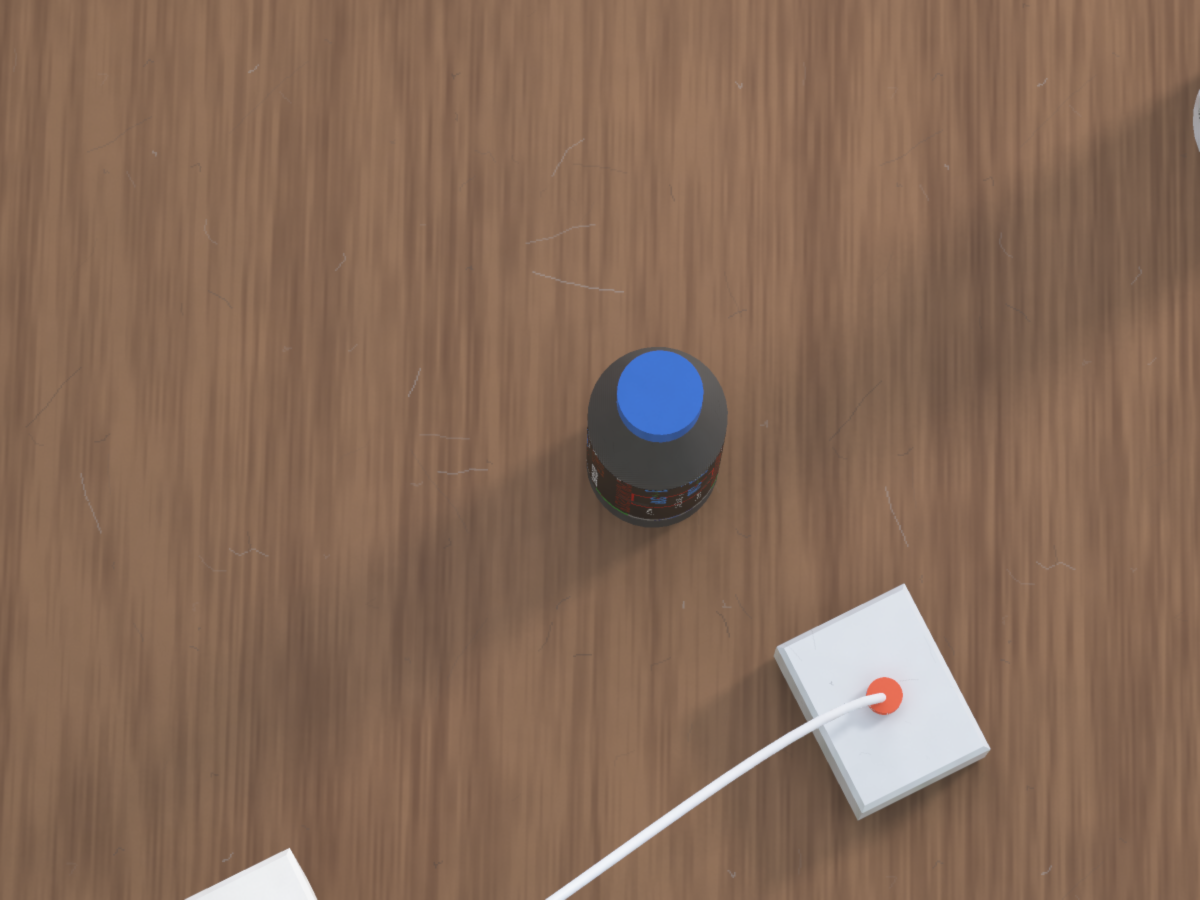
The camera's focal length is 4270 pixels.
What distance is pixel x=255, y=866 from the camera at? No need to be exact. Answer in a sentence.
From where the picture was taken, pixel x=255, y=866 is about 1.5 m away.
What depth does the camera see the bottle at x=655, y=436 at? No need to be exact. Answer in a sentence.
The bottle at x=655, y=436 is at a depth of 1.5 m.
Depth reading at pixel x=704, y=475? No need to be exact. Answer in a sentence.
Pixel x=704, y=475 lies at roughly 1.5 m from the camera.
